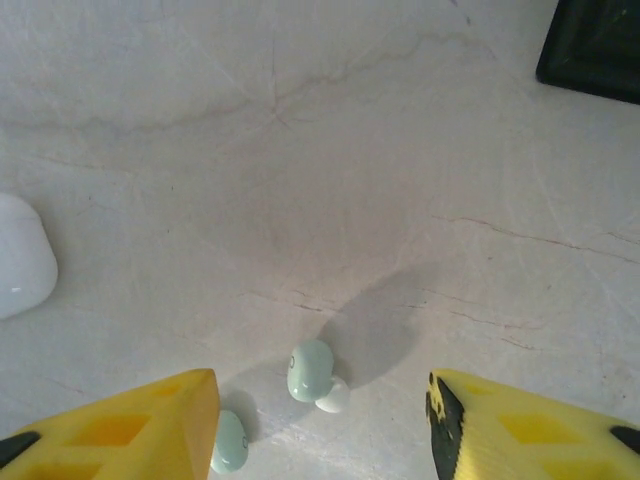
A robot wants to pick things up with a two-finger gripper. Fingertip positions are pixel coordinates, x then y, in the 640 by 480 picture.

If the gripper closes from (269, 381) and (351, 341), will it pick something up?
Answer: Yes

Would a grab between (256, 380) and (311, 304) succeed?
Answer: No

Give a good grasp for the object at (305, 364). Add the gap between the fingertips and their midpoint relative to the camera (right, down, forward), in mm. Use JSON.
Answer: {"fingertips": [[288, 404], [345, 328]], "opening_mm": 36, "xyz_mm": [0, 45, 141]}

